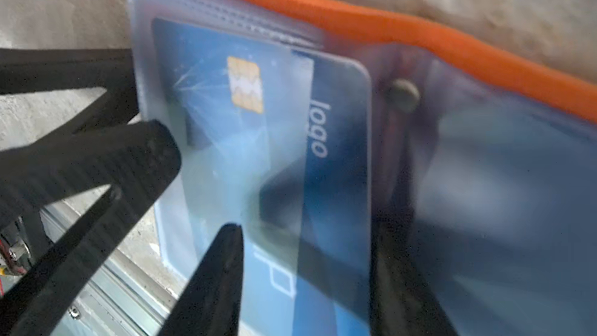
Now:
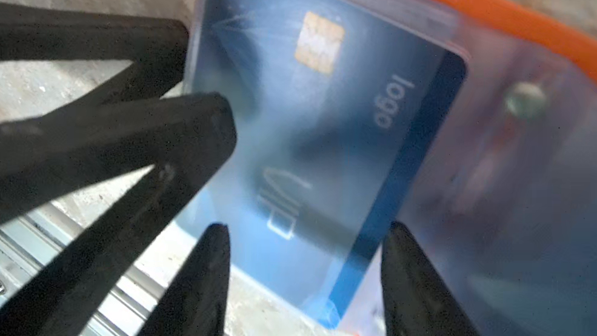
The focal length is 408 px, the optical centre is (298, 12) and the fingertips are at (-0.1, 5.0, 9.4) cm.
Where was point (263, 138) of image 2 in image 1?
[237, 188]
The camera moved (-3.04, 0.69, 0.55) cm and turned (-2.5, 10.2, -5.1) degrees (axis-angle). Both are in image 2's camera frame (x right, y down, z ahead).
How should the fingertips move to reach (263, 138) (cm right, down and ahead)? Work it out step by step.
Match in image 1: (237, 188)
Lens distortion: small
Corrected for the turn = (237, 188) rotated by (2.5, -10.2, 5.1) degrees = (146, 165)
Disparity in x = 146 - 263 = -117 px
Pixels from centre = 146 - 298 = -152 px
Depth = (focal length * move right - pixels from centre * move ahead) / disparity = (408 * (-3.04) - (-152) * 0.55) / (-117) = (-1240.32 - (-83.6)) / (-117) = -1156.72 / (-117) = 9.9 cm
Right of the camera: about -0.8 cm
Down from the camera: about 2.8 cm
From the fingertips = (right, down, depth) - fingertips = (-0.8, 2.8, 9.9) - (-0.1, 5.0, 9.4) = (-0.7, -2.2, 0.5) cm
If I closed now, would that point be between the fingertips? maybe
